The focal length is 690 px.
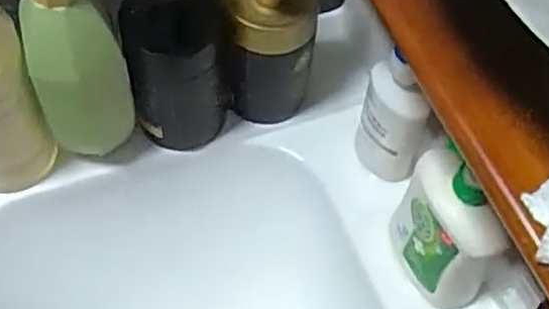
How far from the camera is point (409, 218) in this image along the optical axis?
22.85 inches

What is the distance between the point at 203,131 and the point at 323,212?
0.526 ft

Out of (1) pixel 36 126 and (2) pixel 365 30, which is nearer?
(1) pixel 36 126

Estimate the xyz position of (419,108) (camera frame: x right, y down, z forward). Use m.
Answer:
(0.120, -0.038, 0.567)

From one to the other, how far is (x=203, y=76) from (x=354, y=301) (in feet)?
1.014

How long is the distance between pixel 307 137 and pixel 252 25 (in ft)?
0.511

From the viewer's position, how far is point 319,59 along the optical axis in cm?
76.4

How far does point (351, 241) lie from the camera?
72.4 cm

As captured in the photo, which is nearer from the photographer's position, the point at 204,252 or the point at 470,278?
the point at 470,278

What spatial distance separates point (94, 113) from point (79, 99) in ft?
0.079

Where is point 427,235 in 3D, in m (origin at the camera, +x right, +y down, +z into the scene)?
(0.121, 0.064, 0.544)

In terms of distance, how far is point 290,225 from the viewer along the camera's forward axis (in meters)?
0.732

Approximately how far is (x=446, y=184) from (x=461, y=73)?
0.498 feet

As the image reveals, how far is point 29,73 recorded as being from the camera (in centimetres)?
52.0

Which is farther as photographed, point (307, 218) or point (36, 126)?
point (307, 218)

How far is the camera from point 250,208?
72.3 cm

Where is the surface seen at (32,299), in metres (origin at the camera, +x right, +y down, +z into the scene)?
(-0.239, 0.143, 0.717)

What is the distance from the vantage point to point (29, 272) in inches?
27.92

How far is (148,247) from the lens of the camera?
0.728m

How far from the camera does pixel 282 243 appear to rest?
739 millimetres

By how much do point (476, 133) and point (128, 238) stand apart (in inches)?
17.36
